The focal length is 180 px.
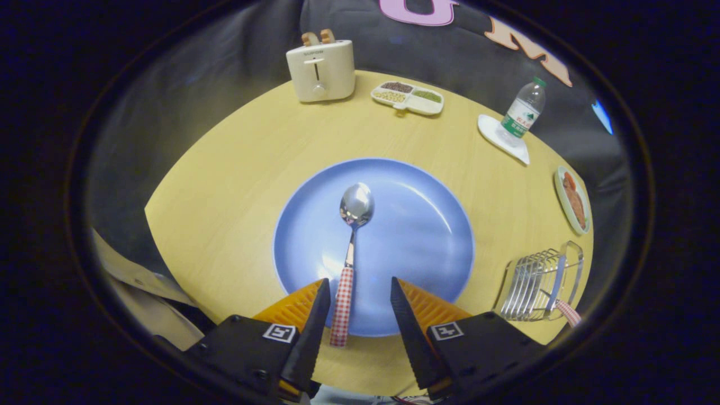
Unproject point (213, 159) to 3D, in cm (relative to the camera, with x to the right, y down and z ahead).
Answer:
(-30.9, -11.9, 26.9)

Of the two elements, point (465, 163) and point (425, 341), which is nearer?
point (425, 341)

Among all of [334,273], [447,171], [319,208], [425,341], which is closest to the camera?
[425,341]

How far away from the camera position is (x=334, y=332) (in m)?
0.119

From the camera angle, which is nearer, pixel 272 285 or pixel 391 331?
pixel 391 331

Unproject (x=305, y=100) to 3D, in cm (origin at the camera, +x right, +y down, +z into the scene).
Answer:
(-13.0, -27.9, 32.8)

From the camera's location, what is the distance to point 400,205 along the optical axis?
0.696ft

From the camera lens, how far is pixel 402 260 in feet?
0.605

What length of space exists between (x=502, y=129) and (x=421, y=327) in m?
0.441

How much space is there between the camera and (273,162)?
25.7 centimetres

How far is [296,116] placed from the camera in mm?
318

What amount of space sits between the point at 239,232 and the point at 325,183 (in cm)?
14.2

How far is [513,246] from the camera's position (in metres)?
0.193

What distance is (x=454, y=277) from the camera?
161 mm

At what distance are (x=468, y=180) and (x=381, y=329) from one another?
251 millimetres

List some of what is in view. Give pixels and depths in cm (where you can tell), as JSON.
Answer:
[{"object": "water bottle", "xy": [523, 115]}, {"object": "cream toaster", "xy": [320, 70]}, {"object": "divided snack tray", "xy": [408, 97], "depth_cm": 32.7}, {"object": "blue plate", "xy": [422, 225], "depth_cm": 20.1}, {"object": "wire cutlery holder", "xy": [537, 278]}, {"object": "round wooden table", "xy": [236, 185], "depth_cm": 23.9}]

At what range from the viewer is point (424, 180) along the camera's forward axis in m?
0.215

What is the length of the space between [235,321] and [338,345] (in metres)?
0.091
